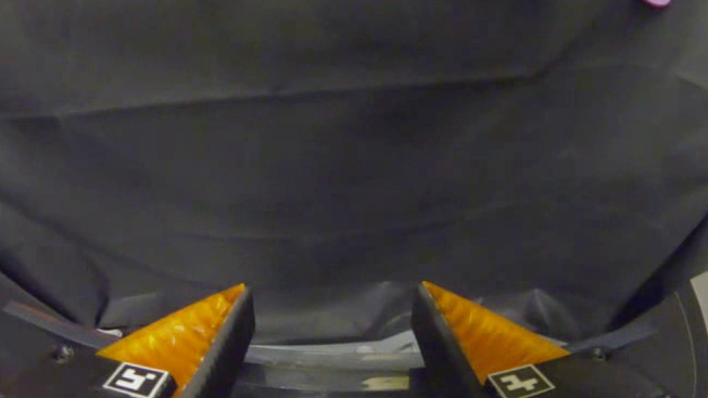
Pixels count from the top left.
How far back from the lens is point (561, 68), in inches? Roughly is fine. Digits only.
14
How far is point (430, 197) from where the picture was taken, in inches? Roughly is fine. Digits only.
21
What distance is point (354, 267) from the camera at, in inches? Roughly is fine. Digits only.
27
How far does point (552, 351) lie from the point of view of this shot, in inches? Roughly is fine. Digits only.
4
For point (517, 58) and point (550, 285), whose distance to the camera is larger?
point (550, 285)
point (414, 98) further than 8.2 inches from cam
Yes
